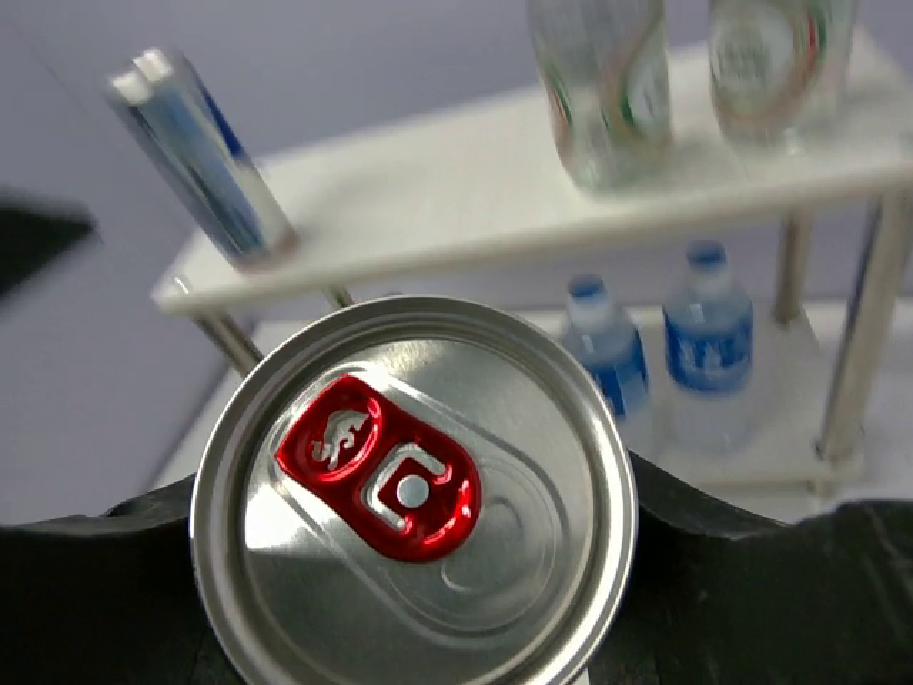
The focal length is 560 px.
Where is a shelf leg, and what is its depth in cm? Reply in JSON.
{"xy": [886, 249], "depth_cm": 30.4}
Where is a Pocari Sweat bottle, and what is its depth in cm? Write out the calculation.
Position in the image: (711, 313)
Edge pixels: (667, 347), (752, 346)
Span in the image = √((752 − 667)² + (347 − 346)²) = 85 px
Real span ≈ 5.9 cm
Distance from the camera = focal length × real span / span in the image = 560 × 5.9 / 85 = 38.9 cm
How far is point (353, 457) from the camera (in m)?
0.080
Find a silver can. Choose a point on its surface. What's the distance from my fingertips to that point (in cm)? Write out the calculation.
Where the fingertips would meet: pixel (448, 409), depth ≈ 14.9 cm
Silver can: pixel (414, 513), depth ≈ 7.5 cm
Ahead = object depth − fingertip depth = 7.5 − 14.9 = -7.4 cm
Right of the fingertips ≈ -0.2 cm
Down from the fingertips ≈ 0.5 cm
Total distance = √(ahead² + right² + down²) = √((-7.4)² + (-0.2)² + 0.5²) = 7.4 cm
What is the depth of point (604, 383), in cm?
40.6
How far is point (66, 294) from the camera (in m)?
0.697
